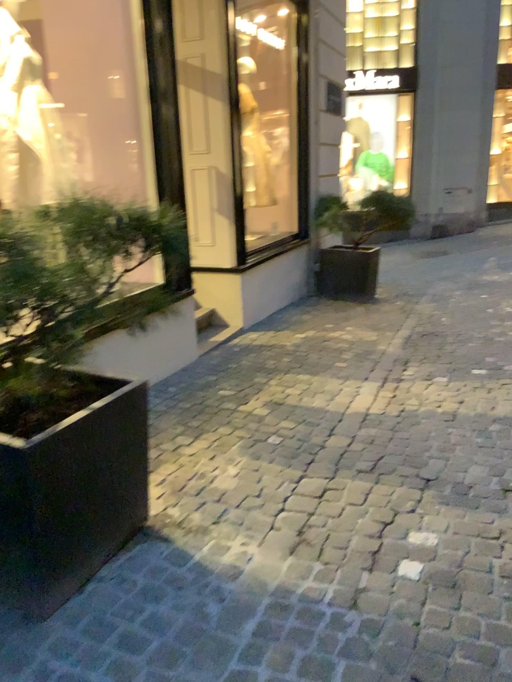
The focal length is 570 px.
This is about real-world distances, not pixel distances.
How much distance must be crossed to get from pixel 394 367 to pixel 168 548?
2498 millimetres

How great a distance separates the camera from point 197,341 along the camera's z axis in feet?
15.2

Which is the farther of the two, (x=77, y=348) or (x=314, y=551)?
(x=314, y=551)

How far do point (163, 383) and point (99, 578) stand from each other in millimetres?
1863

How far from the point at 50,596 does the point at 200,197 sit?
3.77 metres

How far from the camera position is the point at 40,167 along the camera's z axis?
3.26 m

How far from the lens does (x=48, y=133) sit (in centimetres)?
326

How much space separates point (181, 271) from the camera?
2088 mm

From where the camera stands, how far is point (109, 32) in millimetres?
3715

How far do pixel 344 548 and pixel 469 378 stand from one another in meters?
2.15

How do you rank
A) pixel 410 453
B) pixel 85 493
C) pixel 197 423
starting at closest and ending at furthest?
1. pixel 85 493
2. pixel 410 453
3. pixel 197 423

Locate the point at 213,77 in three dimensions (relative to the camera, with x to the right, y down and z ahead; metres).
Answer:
(-0.35, -2.14, 4.74)

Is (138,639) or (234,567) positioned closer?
(138,639)

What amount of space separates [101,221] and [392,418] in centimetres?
203

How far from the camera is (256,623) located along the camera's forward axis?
5.75 ft

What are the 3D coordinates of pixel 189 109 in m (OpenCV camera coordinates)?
(-0.55, -1.88, 4.77)

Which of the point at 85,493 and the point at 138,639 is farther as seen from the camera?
the point at 85,493

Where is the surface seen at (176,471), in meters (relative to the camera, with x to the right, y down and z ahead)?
(-0.37, 0.65, 2.68)

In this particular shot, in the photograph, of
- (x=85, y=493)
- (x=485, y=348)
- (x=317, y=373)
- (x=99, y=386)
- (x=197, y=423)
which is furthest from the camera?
(x=485, y=348)

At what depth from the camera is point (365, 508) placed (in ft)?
7.70

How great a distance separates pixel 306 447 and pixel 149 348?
1.33 metres

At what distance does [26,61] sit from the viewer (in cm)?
313

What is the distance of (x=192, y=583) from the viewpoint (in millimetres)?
1937
